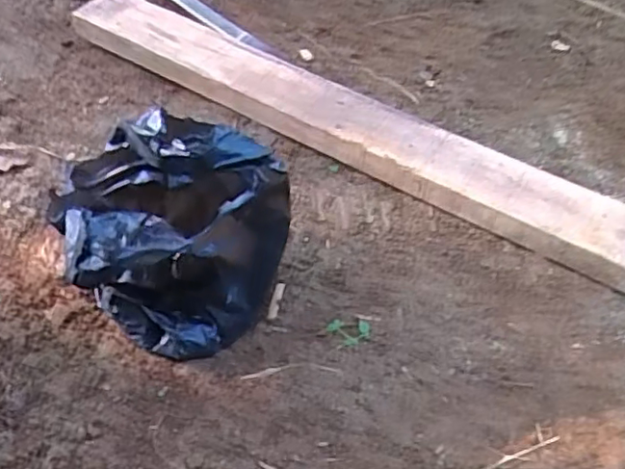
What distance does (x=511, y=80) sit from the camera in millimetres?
837

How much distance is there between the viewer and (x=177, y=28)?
2.679ft

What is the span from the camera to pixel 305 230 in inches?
24.99

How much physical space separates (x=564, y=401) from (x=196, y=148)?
370 mm

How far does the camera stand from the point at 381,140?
674 mm

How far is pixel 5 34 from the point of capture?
2.871ft

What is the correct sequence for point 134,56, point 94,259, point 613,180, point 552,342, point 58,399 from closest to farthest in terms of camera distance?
point 94,259, point 58,399, point 552,342, point 613,180, point 134,56

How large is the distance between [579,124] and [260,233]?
48.9 centimetres

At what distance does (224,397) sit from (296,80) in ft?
1.279

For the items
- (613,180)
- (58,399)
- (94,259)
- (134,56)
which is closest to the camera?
(94,259)

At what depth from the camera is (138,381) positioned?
0.519 metres

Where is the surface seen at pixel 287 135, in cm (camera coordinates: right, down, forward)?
(-2.8, -11.1, 71.3)

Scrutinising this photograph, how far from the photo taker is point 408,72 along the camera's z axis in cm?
84.4

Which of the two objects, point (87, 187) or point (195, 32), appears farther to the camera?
point (195, 32)

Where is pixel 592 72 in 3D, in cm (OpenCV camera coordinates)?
(38.3, -22.0, 86.7)

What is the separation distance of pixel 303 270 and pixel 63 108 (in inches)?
15.16

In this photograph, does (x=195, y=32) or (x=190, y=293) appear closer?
(x=190, y=293)

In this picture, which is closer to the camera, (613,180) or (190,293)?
(190,293)

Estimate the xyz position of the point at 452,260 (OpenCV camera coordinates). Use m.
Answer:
(0.140, 0.027, 0.621)

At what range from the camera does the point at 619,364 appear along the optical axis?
1.806 feet

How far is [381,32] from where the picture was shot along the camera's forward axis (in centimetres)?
90.4

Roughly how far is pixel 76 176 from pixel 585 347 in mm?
478

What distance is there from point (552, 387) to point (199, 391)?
0.305 meters
